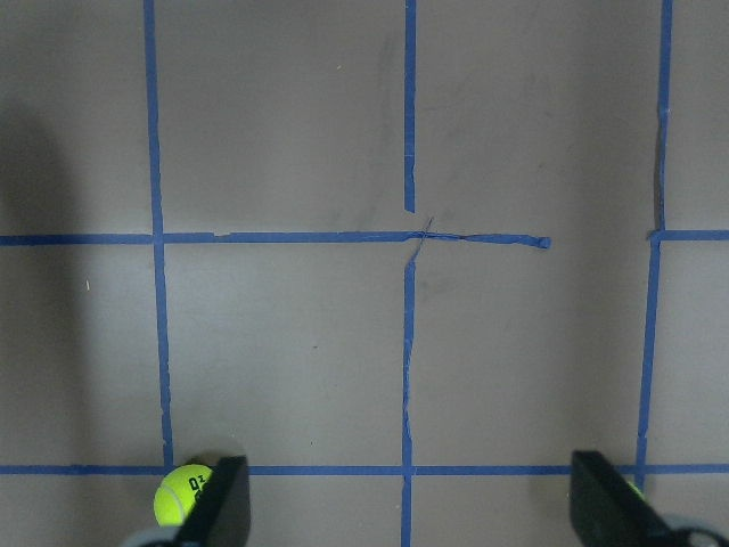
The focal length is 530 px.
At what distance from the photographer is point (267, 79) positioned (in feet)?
1.626

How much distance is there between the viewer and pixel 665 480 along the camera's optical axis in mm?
542

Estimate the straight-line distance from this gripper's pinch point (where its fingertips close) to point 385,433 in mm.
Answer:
392

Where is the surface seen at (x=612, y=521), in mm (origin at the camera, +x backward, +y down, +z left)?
(-121, 56, -57)

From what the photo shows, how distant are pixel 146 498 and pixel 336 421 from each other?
0.708 ft

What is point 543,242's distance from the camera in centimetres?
51.0

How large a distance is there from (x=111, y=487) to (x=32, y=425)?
0.102 meters

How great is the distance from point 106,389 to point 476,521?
1.322ft

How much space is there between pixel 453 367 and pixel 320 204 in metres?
0.209

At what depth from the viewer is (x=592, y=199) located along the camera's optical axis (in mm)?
508

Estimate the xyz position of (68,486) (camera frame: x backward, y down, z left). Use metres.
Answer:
(-0.548, 0.219, 0.309)

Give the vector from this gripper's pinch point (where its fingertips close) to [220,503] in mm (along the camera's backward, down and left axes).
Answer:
(40, -6, 45)

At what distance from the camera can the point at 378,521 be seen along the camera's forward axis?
1.805 ft

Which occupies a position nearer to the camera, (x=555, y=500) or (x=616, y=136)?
(x=616, y=136)

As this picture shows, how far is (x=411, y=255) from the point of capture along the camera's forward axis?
0.516 meters

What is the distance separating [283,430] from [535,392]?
10.18 inches

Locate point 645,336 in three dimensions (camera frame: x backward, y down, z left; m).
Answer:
(-0.525, 0.061, -0.278)

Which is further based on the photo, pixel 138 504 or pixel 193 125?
pixel 138 504

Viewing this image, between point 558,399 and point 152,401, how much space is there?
411mm

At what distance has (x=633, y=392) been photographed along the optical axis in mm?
532

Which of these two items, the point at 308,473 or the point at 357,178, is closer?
the point at 357,178

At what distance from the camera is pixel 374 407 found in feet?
1.756

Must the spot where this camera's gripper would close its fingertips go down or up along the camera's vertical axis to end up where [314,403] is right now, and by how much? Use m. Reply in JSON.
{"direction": "down", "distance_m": 0.072}

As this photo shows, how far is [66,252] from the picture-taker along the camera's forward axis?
51.6 centimetres

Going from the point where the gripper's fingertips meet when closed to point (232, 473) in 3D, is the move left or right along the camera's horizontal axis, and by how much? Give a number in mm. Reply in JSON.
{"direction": "left", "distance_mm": 46}
